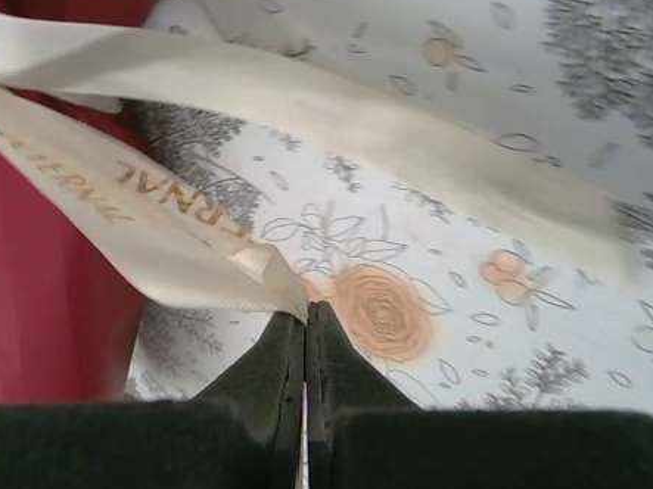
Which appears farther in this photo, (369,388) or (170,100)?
(170,100)

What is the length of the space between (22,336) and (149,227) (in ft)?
0.341

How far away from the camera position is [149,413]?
3.4cm

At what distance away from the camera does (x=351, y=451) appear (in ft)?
0.115

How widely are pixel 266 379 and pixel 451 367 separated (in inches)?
4.71

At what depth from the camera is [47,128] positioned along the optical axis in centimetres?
16.6

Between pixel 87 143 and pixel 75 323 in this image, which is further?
pixel 75 323

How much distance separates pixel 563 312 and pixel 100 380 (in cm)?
18.7

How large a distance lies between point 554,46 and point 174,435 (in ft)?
0.440

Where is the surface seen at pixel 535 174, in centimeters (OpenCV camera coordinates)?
(5.4, -1.8, 15.1)

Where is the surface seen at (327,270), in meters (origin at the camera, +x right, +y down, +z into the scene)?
(0.000, 0.009, 0.212)

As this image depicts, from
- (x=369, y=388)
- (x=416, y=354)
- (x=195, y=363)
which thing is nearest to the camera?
(x=369, y=388)

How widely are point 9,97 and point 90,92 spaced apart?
0.024 metres

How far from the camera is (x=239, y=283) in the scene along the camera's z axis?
142 millimetres

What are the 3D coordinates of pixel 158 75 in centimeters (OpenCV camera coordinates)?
(-5.3, -5.3, 18.0)

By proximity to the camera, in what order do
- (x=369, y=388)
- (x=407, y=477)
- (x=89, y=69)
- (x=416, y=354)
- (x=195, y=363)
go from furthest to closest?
(x=195, y=363), (x=416, y=354), (x=89, y=69), (x=369, y=388), (x=407, y=477)

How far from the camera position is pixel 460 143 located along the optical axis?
15.9 centimetres

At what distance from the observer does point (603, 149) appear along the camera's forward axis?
14.0 centimetres

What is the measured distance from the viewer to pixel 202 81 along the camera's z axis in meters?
0.182

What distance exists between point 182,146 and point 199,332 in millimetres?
97

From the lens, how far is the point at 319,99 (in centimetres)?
17.5

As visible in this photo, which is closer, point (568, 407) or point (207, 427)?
point (207, 427)

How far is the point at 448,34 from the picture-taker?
150mm
